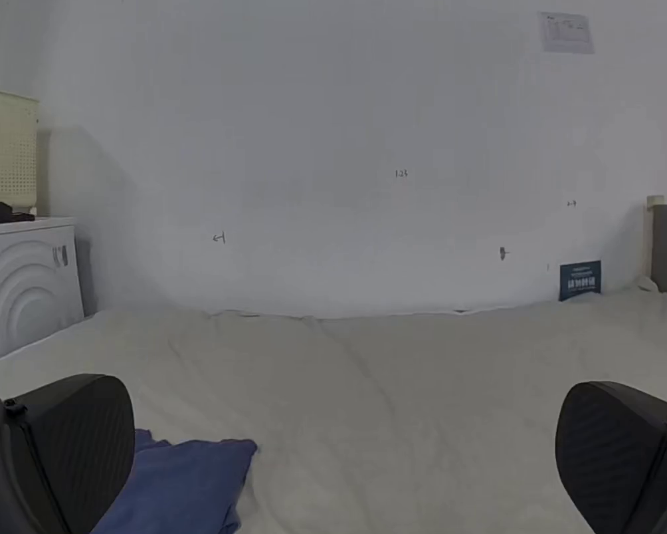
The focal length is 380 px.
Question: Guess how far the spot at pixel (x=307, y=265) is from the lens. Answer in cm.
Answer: 128.3 cm

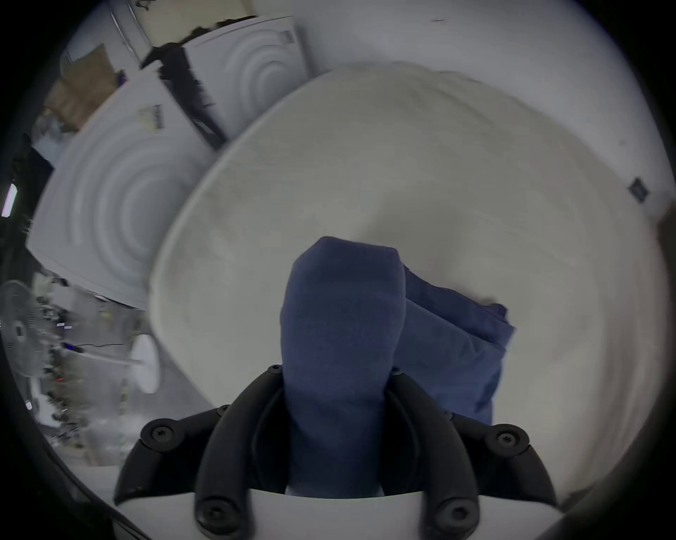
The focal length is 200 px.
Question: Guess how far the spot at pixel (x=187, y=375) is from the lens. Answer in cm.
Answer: 21.9 cm

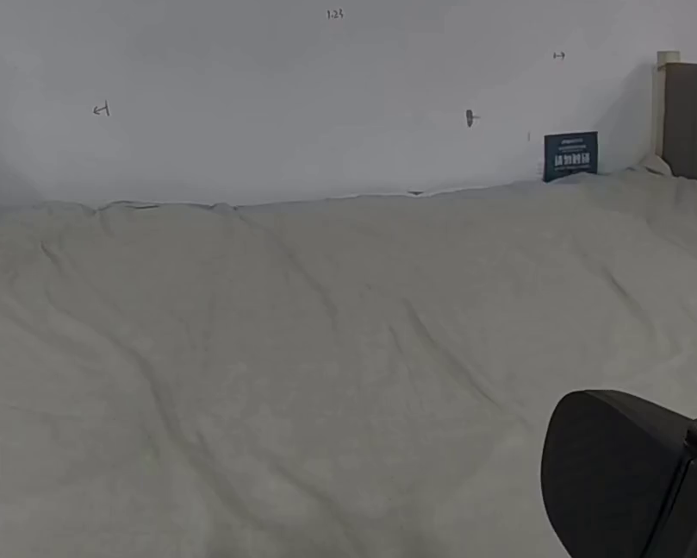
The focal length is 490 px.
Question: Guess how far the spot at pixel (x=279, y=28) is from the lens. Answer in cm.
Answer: 108.2 cm

